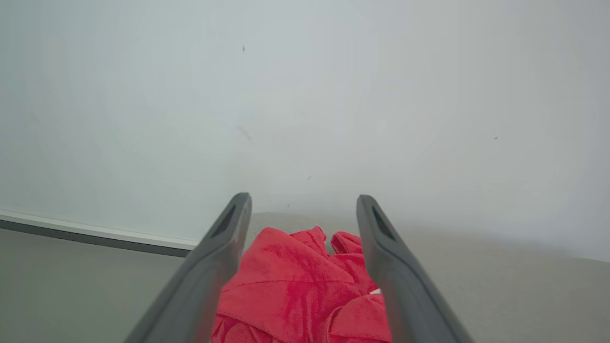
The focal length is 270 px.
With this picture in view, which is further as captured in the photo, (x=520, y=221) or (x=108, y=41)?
(x=520, y=221)

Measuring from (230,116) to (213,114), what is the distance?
0.025 metres

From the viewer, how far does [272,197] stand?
0.485m

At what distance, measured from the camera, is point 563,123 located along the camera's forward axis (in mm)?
387

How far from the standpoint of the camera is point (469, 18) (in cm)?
34.2

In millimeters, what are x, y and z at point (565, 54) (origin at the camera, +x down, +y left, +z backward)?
(-157, -347, -348)

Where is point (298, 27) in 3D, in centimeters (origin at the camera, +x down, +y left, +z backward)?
(-18.8, 0.9, -35.8)

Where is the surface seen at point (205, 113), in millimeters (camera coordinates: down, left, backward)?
(-87, 151, -409)

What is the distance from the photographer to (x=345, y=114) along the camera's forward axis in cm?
40.0

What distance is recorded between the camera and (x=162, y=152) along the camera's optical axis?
43.9 centimetres

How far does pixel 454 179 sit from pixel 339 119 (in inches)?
8.90

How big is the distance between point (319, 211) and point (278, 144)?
0.539 feet

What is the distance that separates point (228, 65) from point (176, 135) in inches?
5.45

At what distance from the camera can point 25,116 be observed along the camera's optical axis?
0.438 metres

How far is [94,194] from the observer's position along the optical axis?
50.5cm

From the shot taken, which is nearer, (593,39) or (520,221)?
(593,39)

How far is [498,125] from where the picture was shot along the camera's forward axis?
390 mm

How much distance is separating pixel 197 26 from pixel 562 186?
0.624 meters

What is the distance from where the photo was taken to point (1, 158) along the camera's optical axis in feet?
1.578

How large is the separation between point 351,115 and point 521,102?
9.46 inches
